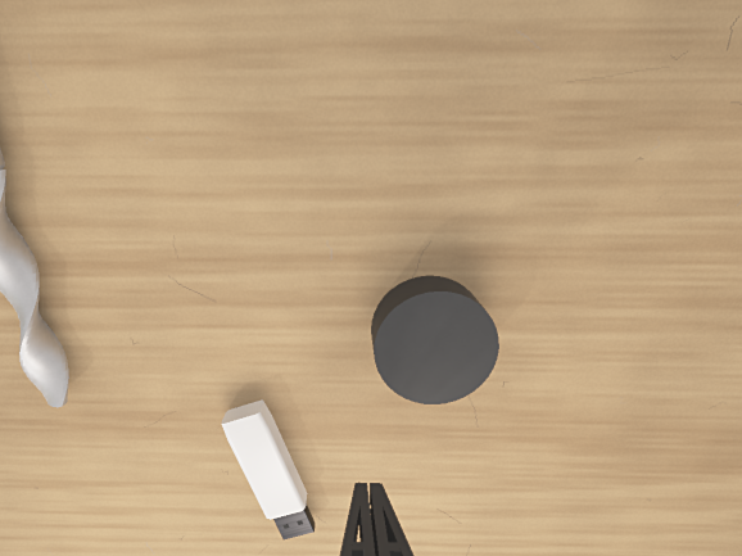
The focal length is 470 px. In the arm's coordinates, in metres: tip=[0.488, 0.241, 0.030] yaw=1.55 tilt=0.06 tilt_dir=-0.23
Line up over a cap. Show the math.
Cap: pixel (433, 340)
Spot straight below the gripper: (363, 420)
Error right in the picture ≈ 0.017 m
Error up in the picture ≈ 0.037 m
Picture right, in the arm's axes = (cos(yaw), sin(yaw)) = (cos(1.55), sin(1.55)) = (0.021, 1.000)
Picture up, in the arm's axes = (-sin(yaw), cos(yaw)) = (-1.000, 0.021)
Move = error right · picture right + error up · picture up = 0.017 · (0.021, 1.000) + 0.037 · (-1.000, 0.021) = (-0.037, 0.018) m
New position = tip + move = (0.488, 0.241) + (-0.037, 0.018) = (0.451, 0.259) m
Length of the move = √((-0.037)² + 0.018²) = 0.041 m
Lined up to begin with (within 0.02 m)? 0.041 ≥ 0.02, so no
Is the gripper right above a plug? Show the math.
Plug: pixel (268, 468)
Spot straight below the gripper: (363, 420)
Error right in the picture ≈ -0.032 m
Error up in the picture ≈ -0.013 m
Picture right, in the arm's axes = (cos(yaw), sin(yaw)) = (cos(1.55), sin(1.55)) = (0.021, 1.000)
Picture up, in the arm's axes = (-sin(yaw), cos(yaw)) = (-1.000, 0.021)
Move = error right · picture right + error up · picture up = -0.032 · (0.021, 1.000) + (-0.013) · (-1.000, 0.021) = (0.012, -0.032) m
New position = tip + move = (0.488, 0.241) + (0.012, -0.032) = (0.500, 0.209) m
Length of the move = √(0.012² + (-0.032)²) = 0.034 m
Lined up (within 0.02 m)? 0.034 ≥ 0.02, so no
